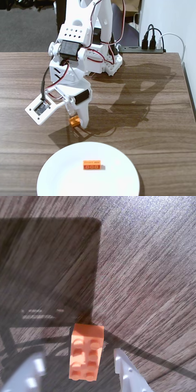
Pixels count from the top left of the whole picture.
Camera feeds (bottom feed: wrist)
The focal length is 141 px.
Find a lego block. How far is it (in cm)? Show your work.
Pixel: (85, 353)
Endpoints: (84, 379), (88, 324)
Size in pixels = √((88 − 84)² + (379 − 324)²) = 55 px
True size ≈ 3.5 cm
Depth = focal length × true size / size in pixels = 141 × 3.5 / 55 = 9.0 cm
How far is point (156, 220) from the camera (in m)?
0.07
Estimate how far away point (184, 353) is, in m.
0.10
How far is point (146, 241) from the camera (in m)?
0.07
